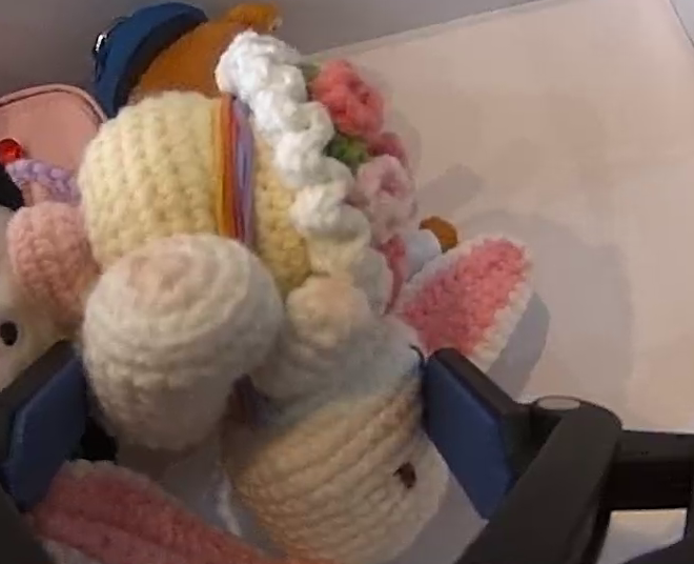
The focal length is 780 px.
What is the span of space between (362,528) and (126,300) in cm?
5.4

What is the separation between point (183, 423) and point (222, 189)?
1.45 inches

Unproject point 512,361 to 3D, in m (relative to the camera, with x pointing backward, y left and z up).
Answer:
(-0.233, -0.050, -0.024)

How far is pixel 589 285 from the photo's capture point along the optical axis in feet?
0.778

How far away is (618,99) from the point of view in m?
0.258

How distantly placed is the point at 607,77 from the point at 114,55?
17.0 centimetres

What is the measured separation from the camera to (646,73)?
0.260 meters

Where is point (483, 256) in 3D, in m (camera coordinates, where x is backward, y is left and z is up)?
(-0.174, -0.030, 0.005)

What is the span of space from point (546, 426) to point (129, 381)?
0.190 feet

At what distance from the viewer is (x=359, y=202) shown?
12.8 cm

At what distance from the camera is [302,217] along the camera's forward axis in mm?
119

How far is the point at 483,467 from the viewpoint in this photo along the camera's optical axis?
0.348 ft

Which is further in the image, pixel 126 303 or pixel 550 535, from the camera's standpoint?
pixel 126 303

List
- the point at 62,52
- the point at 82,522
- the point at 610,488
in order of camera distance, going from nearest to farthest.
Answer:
the point at 610,488
the point at 82,522
the point at 62,52

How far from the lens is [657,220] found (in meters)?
0.240

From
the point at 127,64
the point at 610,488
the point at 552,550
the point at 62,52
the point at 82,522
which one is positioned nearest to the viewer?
the point at 552,550

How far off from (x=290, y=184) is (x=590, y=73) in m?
0.182

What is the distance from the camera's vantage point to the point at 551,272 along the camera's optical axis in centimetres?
24.1

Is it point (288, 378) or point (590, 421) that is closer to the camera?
point (590, 421)

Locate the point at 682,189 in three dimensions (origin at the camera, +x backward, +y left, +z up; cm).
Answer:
(-24.2, -11.1, 2.7)

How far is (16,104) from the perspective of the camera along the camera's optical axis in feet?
0.845

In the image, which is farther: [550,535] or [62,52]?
[62,52]

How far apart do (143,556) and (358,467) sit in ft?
0.120
